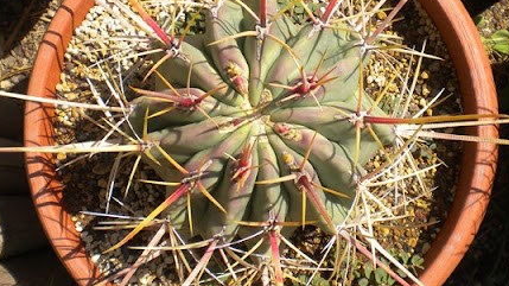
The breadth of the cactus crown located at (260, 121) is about 140 mm.
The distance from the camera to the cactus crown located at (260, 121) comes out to 448 mm.
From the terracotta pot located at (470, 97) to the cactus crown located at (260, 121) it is 179 mm.
